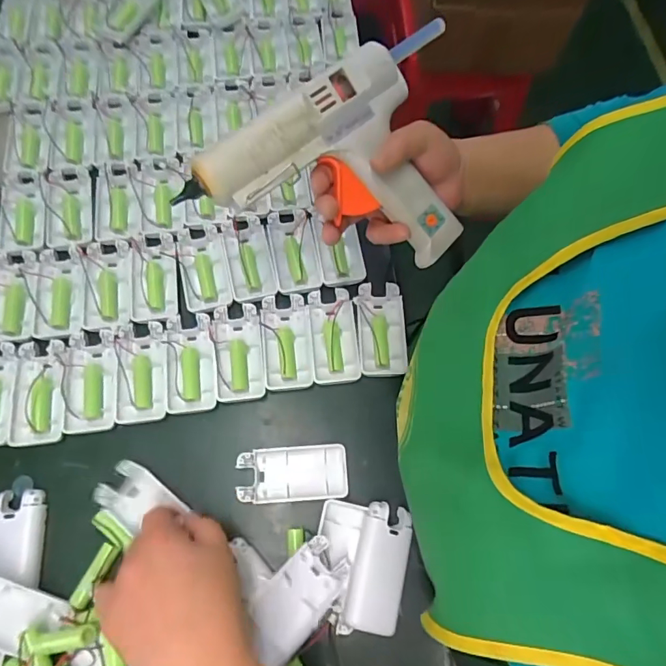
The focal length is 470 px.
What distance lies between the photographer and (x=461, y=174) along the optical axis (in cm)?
39.5

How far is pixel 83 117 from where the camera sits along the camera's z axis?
55.1 centimetres

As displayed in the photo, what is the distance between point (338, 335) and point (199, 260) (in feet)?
0.534

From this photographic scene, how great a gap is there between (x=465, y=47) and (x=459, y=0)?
0.137 metres

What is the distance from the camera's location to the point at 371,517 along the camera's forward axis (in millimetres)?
389

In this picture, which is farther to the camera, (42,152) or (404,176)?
(42,152)

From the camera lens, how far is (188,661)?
267 mm

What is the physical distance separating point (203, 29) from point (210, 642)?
0.669 meters

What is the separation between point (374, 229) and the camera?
1.293 feet

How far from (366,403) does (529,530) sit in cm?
21.9

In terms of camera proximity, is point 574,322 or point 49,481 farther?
point 49,481

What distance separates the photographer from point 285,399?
443 millimetres

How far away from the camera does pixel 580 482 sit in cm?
23.0

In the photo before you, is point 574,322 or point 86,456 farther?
point 86,456

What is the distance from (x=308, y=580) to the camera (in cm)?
37.1

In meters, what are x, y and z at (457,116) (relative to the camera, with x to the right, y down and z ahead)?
(0.275, -0.476, 1.032)

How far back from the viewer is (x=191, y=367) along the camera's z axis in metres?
0.441

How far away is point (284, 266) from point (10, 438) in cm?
29.2

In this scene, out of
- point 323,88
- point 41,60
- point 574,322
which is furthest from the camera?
point 41,60

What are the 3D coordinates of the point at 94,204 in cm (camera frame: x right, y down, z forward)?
(-25.7, -13.9, 50.5)

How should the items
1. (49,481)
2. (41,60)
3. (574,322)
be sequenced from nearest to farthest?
(574,322) < (49,481) < (41,60)

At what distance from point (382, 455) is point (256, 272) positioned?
22.1cm

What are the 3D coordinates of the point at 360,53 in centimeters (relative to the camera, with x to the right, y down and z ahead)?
(2.0, -20.6, 34.5)
